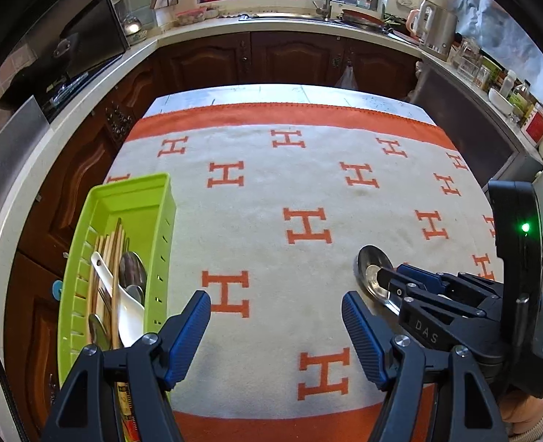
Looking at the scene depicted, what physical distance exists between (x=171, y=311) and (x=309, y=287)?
13.5cm

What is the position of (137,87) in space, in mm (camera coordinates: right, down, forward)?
(-425, -437, 530)

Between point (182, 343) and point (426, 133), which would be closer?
point (182, 343)

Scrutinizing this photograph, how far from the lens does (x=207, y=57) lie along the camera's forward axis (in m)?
0.669

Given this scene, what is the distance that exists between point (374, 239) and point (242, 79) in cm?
83.1

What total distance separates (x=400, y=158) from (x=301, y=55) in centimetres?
68.0

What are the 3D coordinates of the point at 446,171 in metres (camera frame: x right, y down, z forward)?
(0.310, -0.096, 0.304)

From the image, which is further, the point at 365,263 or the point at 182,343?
the point at 365,263

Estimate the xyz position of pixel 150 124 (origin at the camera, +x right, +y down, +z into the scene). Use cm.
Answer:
(-22.5, -18.5, 35.1)

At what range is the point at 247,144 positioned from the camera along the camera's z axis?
30.8cm

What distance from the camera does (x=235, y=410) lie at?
14.0cm

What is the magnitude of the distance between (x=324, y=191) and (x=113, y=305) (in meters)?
0.261

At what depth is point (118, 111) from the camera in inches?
17.51

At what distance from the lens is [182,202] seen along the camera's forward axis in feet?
0.833

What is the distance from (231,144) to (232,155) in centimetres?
2.7

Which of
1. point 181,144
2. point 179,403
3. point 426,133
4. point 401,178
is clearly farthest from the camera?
point 426,133

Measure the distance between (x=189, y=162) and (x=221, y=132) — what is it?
7.6 centimetres

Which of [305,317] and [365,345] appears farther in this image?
[305,317]

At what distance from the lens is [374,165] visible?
294mm

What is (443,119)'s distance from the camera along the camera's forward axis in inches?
24.45

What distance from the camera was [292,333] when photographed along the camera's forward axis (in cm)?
18.0

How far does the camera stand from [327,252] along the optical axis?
0.728 feet

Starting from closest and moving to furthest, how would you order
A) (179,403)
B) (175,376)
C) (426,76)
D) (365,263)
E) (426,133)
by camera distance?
(175,376), (179,403), (365,263), (426,133), (426,76)
